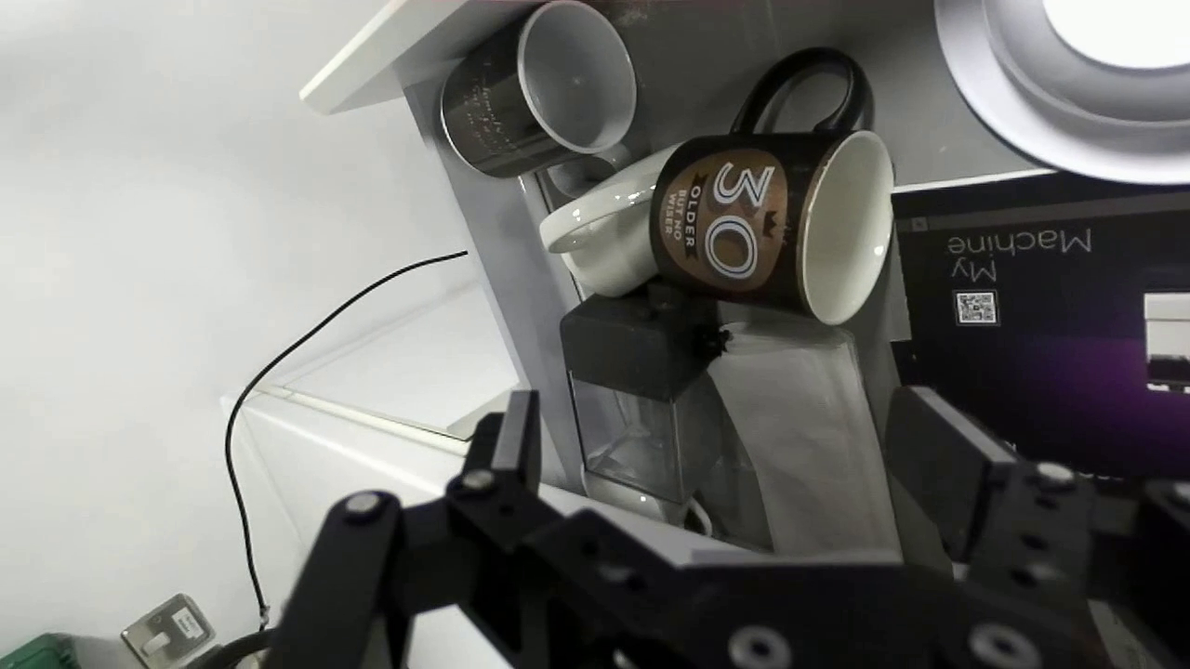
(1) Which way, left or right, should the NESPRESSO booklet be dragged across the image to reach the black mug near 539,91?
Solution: left
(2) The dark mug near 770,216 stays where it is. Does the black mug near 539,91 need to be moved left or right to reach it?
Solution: right
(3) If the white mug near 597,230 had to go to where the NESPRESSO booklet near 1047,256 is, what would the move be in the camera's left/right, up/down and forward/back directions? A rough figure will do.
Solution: right 198 mm, down 28 mm, back 104 mm
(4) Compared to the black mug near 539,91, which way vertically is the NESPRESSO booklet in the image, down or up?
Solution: down
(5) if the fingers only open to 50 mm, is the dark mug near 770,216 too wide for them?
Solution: yes
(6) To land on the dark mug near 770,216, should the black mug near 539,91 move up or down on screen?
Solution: down
